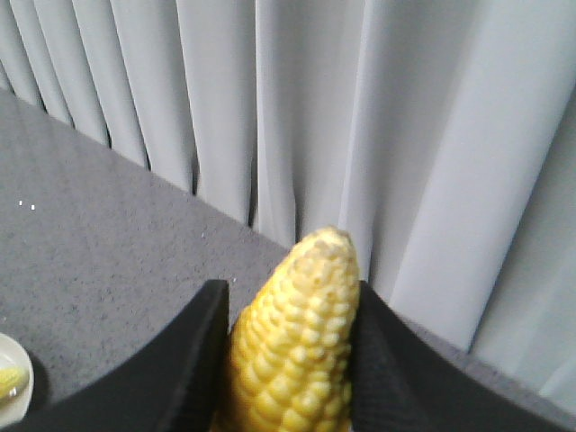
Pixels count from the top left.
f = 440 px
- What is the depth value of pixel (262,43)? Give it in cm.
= 45.6
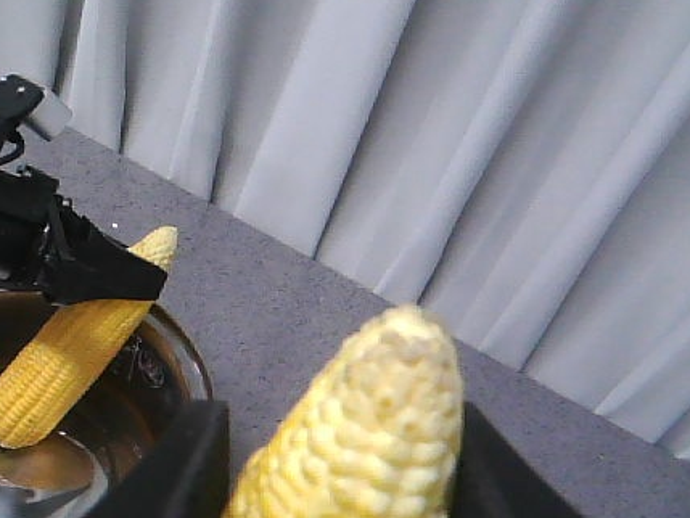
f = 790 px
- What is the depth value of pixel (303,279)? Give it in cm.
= 83.8
